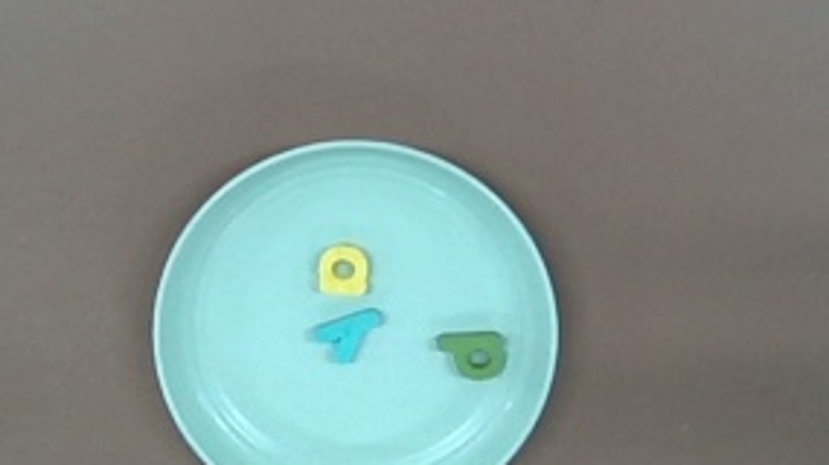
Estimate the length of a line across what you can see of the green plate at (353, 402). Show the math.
True span ≈ 19.9 cm
Edges: (155, 334), (557, 334)
Span in the image = 557 − 155 = 402 px
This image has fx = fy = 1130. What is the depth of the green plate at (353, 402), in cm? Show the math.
Distance from the camera = focal length × true span / span in the image = 1130 × 19.9 / 402 = 55.9 cm
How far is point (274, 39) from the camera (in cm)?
55.5
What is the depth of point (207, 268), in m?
0.562
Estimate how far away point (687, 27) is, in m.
0.552
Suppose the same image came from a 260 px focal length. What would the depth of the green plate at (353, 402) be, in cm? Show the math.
Distance from the camera = focal length × true span / span in the image = 260 × 19.9 / 402 = 12.9 cm
